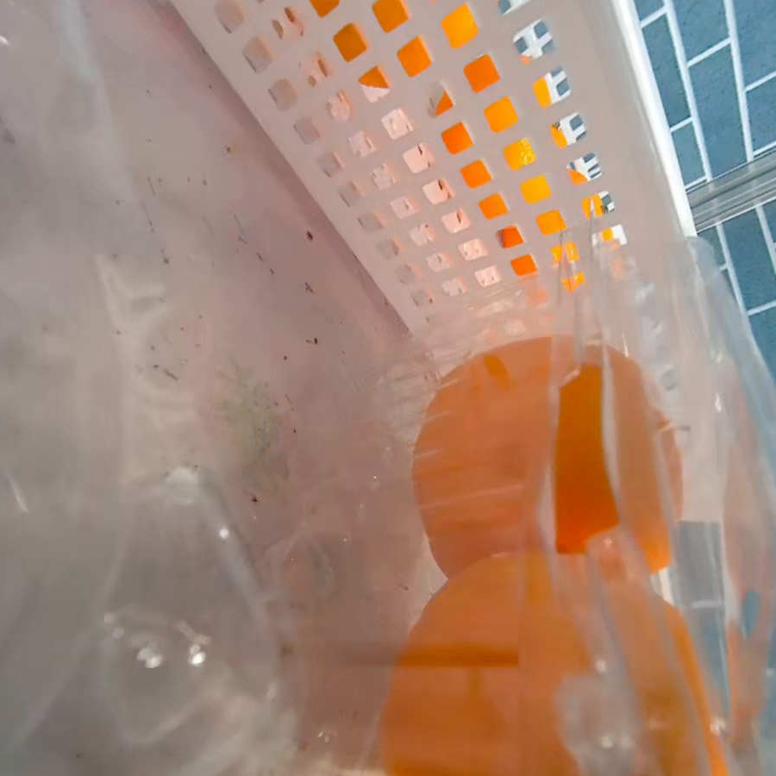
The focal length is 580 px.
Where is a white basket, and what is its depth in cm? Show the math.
Pixel: (438, 165)
Edge pixels: (265, 130), (635, 27)
Apparent span = √((635 - 265)² + (130 - 27)²) = 384 px
Physical span ≈ 11.2 cm
Distance from the camera = focal length × physical span / apparent span = 580 × 11.2 / 384 = 16.9 cm
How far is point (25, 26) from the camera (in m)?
0.13
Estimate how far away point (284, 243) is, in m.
0.18
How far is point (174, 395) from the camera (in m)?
0.14
